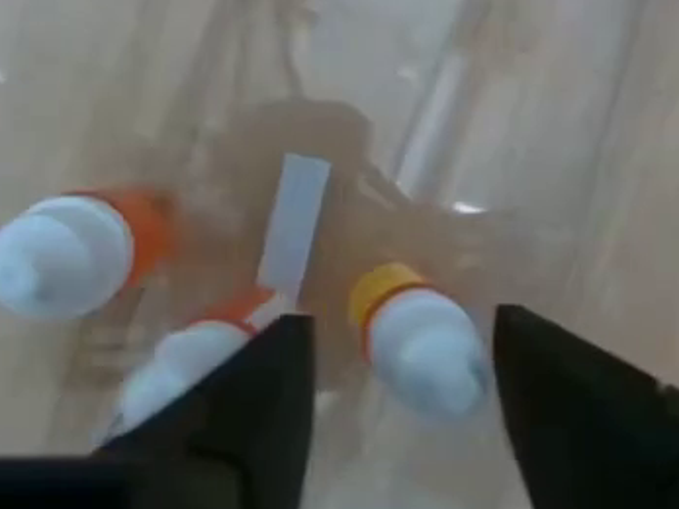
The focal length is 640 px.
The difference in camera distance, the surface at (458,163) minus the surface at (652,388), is 57 mm.
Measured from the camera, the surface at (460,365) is 96 mm away.
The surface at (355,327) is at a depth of 133 mm.
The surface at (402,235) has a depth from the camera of 132 mm.
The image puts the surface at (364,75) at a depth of 127 mm.
